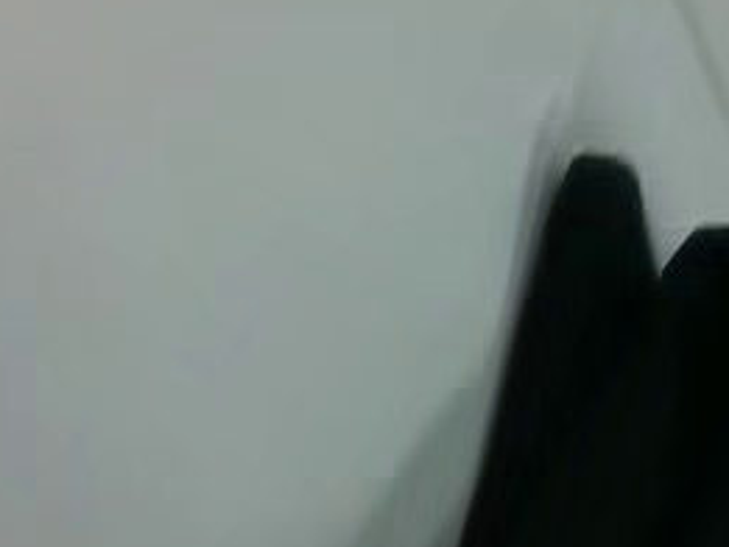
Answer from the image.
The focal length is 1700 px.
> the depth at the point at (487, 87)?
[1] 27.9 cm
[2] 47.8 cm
[1] 27.9 cm
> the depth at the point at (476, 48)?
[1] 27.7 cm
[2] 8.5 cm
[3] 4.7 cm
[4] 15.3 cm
[1] 27.7 cm
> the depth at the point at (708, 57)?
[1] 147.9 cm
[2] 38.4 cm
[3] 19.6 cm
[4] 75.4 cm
[2] 38.4 cm
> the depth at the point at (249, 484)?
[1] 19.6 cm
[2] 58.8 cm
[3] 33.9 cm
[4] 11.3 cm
[1] 19.6 cm
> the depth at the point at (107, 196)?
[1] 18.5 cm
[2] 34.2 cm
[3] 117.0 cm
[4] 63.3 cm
[1] 18.5 cm
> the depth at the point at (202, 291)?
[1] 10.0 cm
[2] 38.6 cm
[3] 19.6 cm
[3] 19.6 cm
